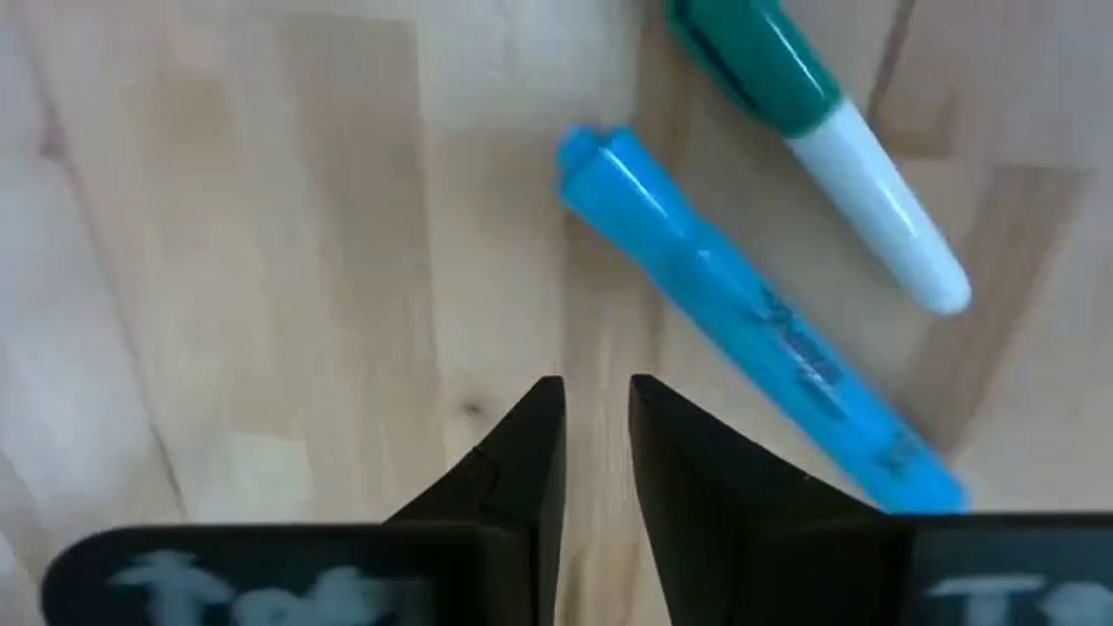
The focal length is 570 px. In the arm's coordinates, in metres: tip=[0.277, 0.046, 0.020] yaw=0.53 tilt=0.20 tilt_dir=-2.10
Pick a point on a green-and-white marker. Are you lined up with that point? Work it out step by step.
Green-and-white marker: at (818, 122)
Going straight down, the gripper lands at: (619, 340)
Offset right in the picture ≈ 0.032 m
Offset up in the picture ≈ 0.052 m
Picture right, in the arm's axes = (cos(yaw), sin(yaw)) = (cos(0.53), sin(0.53)) = (0.863, 0.506)
Picture up, in the arm's axes = (-sin(yaw), cos(yaw)) = (-0.506, 0.863)
Move = offset right × picture right + offset up × picture up = 0.032 × (0.863, 0.506) + 0.052 × (-0.506, 0.863) = (0.001, 0.061) m
Goal = tip + move = (0.277, 0.046) + (0.001, 0.061) = (0.278, 0.107) m
Length of the move = √(0.001² + 0.061²) = 0.061 m
Lined up (within 0.02 m)? 0.061 ≥ 0.02, so no
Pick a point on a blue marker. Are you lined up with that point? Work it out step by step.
Blue marker: at (748, 331)
Going straight down, the gripper lands at: (619, 340)
Offset right in the picture ≈ 0.025 m
Offset up in the picture ≈ 0.013 m
Picture right, in the arm's axes = (cos(yaw), sin(yaw)) = (cos(0.53), sin(0.53)) = (0.863, 0.506)
Picture up, in the arm's axes = (-sin(yaw), cos(yaw)) = (-0.506, 0.863)
Move = offset right × picture right + offset up × picture up = 0.025 × (0.863, 0.506) + 0.013 × (-0.506, 0.863) = (0.015, 0.024) m
Goal = tip + move = (0.277, 0.046) + (0.015, 0.024) = (0.292, 0.070) m
Length of the move = √(0.015² + 0.024²) = 0.028 m
Lined up (within 0.02 m)? 0.028 ≥ 0.02, so no
